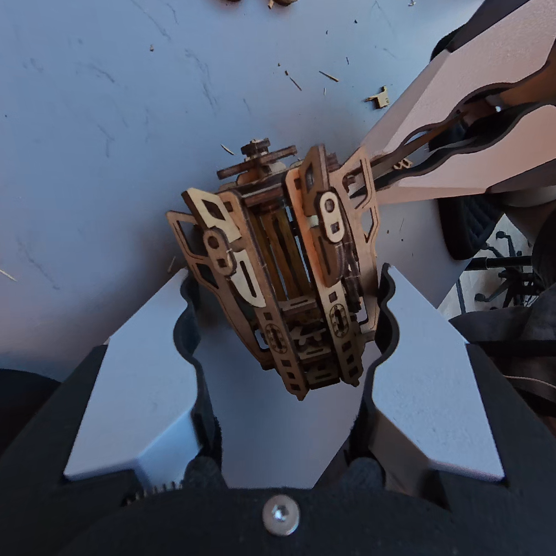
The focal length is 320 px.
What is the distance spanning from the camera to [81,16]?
0.125m

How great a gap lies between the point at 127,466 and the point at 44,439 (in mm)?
20

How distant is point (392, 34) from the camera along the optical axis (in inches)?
9.79

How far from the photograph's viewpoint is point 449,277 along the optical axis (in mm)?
344

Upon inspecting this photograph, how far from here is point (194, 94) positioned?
15.3 centimetres

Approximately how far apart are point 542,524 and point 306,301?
0.078 meters

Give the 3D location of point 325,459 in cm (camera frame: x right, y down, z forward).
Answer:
(3.6, 13.7, 22.6)

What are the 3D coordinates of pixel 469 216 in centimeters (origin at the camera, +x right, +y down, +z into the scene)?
(19.6, -6.1, 31.9)

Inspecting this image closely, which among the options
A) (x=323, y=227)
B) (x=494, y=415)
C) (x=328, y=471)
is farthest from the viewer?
(x=328, y=471)

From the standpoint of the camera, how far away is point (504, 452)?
58mm

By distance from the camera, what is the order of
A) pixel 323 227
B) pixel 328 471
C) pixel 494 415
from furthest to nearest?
pixel 328 471 → pixel 323 227 → pixel 494 415

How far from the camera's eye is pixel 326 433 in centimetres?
22.6

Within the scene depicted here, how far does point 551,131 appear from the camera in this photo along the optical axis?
0.458ft

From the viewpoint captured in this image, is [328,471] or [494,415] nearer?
[494,415]

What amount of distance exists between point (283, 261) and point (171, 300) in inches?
1.60

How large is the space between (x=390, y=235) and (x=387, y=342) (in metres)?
0.184

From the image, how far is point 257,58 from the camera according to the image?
17.4cm

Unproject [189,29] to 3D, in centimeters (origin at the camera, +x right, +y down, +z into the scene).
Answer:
(-3.9, -11.0, 15.0)

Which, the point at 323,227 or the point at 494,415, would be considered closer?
the point at 494,415

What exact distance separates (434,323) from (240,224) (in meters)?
0.067

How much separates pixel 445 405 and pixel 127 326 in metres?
0.089

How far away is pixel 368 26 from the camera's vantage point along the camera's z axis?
230mm
